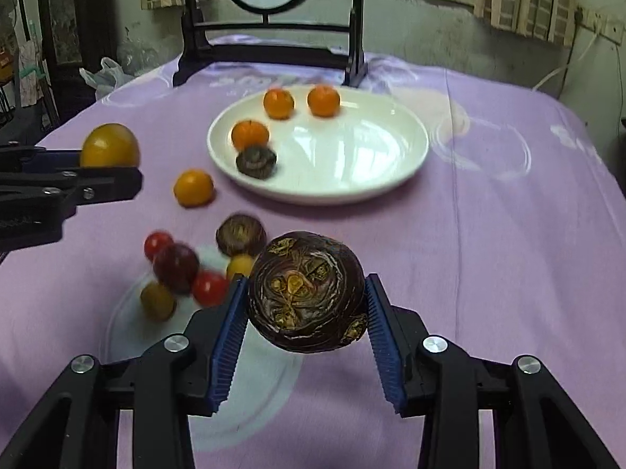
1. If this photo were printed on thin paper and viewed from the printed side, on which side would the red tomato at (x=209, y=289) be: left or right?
left
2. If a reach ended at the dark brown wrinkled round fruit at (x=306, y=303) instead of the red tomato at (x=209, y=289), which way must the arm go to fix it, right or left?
left
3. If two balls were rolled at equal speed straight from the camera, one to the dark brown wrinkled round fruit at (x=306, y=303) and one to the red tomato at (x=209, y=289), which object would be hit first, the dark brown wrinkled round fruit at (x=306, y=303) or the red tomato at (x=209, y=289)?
the dark brown wrinkled round fruit
